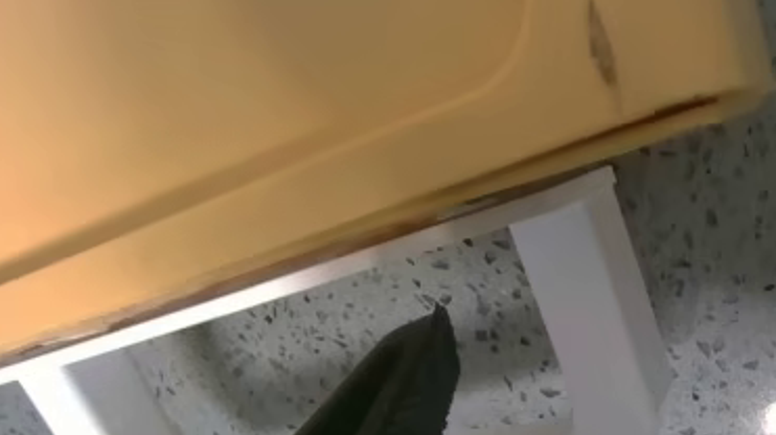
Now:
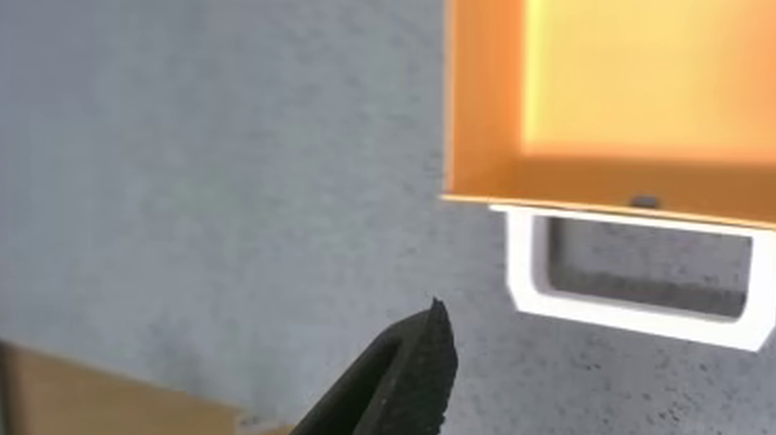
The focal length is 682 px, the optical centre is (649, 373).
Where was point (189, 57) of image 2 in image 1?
out of view
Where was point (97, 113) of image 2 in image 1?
out of view
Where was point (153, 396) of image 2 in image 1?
out of view
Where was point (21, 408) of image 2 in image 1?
out of view
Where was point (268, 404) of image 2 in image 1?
out of view
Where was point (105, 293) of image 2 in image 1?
out of view
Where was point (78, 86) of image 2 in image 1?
out of view
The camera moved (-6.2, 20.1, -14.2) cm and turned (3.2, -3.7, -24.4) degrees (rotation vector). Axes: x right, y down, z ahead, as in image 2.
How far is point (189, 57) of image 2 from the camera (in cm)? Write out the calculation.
Match in image 1: out of view, so can't triangulate
Depth by eye: about 48.5 cm
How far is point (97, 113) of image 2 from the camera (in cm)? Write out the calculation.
Match in image 1: out of view, so can't triangulate
Depth by eye: about 54.2 cm
